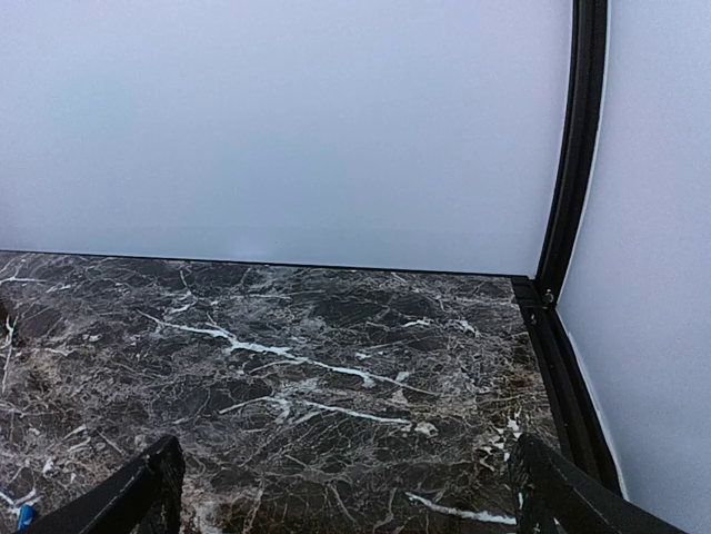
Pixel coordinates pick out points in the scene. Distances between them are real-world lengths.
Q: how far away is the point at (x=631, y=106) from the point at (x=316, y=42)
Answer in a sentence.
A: They're about 12.8 inches apart.
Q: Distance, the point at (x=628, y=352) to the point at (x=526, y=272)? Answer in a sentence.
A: They're about 8.3 inches apart.
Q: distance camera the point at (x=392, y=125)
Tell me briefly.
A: Depth: 15.6 inches.
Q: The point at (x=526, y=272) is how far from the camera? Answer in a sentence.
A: Its depth is about 18.1 inches.
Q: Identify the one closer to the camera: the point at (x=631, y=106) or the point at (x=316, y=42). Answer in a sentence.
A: That would be the point at (x=631, y=106).
